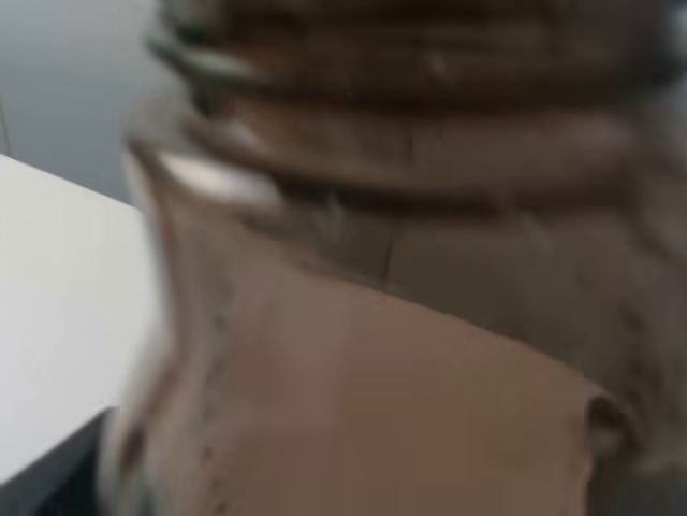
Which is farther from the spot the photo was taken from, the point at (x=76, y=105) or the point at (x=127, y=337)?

the point at (x=76, y=105)

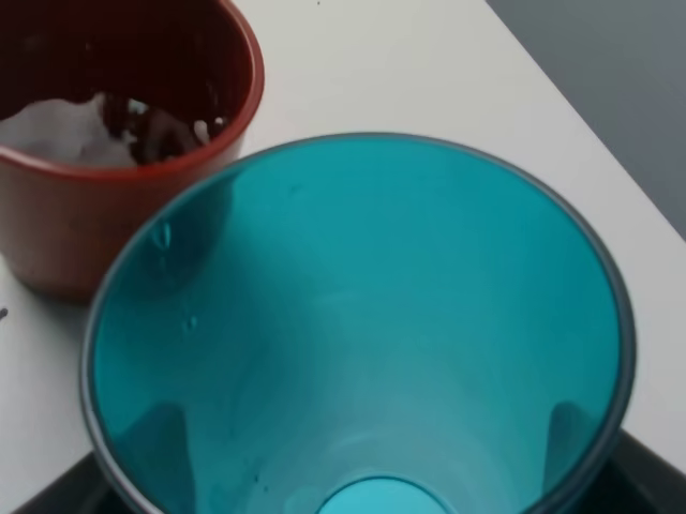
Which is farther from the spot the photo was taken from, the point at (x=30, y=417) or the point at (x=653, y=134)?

the point at (x=653, y=134)

